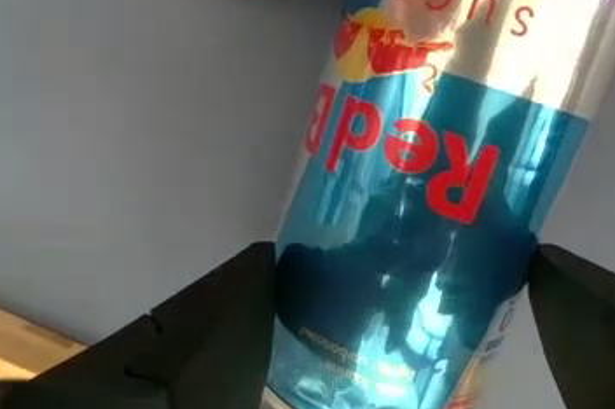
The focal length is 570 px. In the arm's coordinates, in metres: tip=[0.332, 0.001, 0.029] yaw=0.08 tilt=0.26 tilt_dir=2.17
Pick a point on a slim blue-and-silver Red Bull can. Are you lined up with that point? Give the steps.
Slim blue-and-silver Red Bull can: at (427, 184)
Going straight down, the gripper lands at: (405, 269)
Error right in the image: about 0.005 m
Error up in the image: about 0.019 m
Image right, in the arm's axes = (cos(yaw), sin(yaw)) = (cos(0.08), sin(0.08)) = (0.997, 0.080)
Image up, in the arm's axes = (-sin(yaw), cos(yaw)) = (-0.080, 0.997)
Move = error right * image right + error up * image up = 0.005 * (0.997, 0.080) + 0.019 * (-0.080, 0.997) = (0.003, 0.019) m
New position = tip + move = (0.332, 0.001) + (0.003, 0.019) = (0.335, 0.020) m
Distance to move = sqrt(0.003^2 + 0.019^2) = 0.019 m
Lined up (within 0.02 m)? 0.019 < 0.02, so yes
